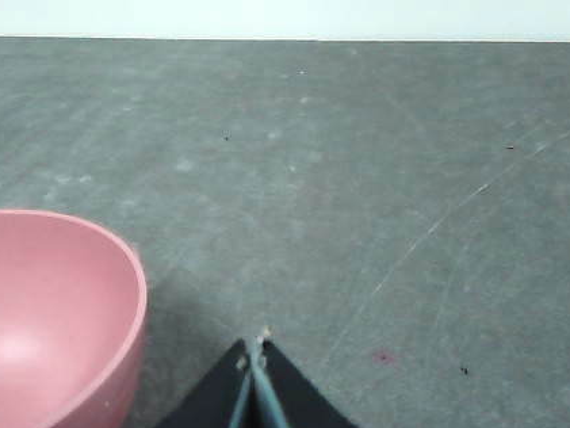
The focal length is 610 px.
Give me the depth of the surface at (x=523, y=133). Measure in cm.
approx. 51 cm
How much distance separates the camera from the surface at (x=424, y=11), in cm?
approx. 73 cm
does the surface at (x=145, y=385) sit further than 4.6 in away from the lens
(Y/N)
Y
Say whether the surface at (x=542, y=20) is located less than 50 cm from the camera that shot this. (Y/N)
N
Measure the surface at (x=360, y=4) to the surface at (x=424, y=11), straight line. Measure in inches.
approx. 3 in
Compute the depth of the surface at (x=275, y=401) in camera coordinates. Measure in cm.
approx. 10 cm
